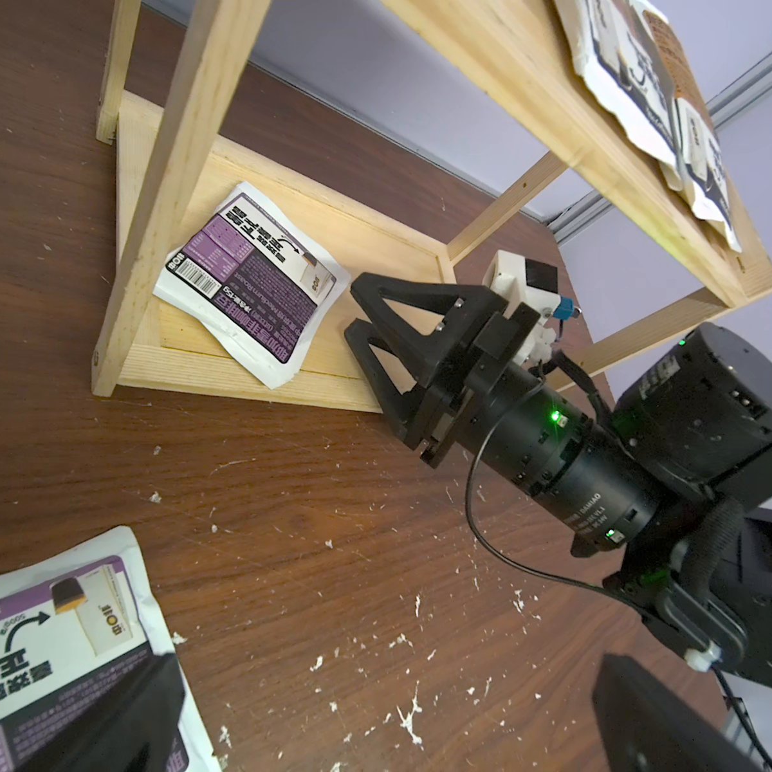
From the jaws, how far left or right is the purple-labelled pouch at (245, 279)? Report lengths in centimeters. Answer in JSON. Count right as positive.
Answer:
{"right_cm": -7.8}
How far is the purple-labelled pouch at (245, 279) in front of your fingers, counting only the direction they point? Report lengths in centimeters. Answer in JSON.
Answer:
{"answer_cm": 19.8}
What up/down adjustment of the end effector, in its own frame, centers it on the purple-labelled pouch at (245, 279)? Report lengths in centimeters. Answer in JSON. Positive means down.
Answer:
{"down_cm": -3.6}
